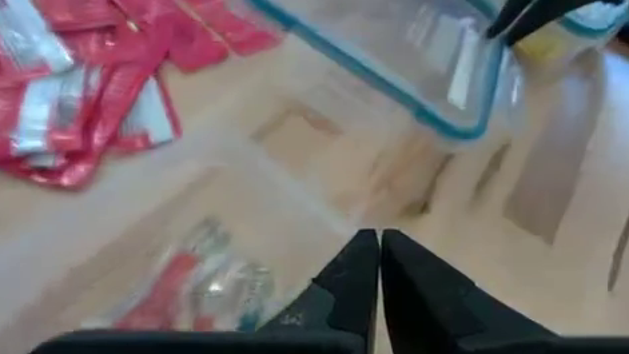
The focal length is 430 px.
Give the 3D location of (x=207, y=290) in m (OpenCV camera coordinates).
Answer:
(-0.063, 0.067, 0.258)

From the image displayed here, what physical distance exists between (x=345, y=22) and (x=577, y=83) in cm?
26.5

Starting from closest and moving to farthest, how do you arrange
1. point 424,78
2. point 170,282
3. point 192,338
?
point 192,338, point 170,282, point 424,78

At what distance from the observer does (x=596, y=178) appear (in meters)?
0.374

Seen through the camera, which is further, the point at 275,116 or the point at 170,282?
the point at 275,116

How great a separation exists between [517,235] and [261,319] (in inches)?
7.95

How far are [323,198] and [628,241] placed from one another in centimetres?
25.0

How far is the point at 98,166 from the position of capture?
301 mm

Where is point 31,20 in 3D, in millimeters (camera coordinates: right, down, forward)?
(-236, -130, 369)

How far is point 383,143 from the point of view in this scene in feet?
1.177

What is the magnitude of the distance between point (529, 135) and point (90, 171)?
36.9 centimetres

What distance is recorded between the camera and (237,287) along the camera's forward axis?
26.1 cm

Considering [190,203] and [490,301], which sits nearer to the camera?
[490,301]

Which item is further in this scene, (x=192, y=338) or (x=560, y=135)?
(x=560, y=135)

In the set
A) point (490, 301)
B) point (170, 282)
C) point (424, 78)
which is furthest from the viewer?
point (424, 78)

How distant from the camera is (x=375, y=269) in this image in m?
0.083

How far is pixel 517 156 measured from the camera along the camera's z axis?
1.234ft

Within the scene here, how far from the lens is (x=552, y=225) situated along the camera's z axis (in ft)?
1.094

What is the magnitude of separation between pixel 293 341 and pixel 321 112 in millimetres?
340

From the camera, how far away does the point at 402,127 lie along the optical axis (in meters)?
0.375

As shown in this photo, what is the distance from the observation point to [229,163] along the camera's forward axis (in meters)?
0.319

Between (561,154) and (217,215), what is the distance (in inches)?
12.28

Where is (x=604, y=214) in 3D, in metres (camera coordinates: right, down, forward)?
(0.243, 0.031, 0.349)
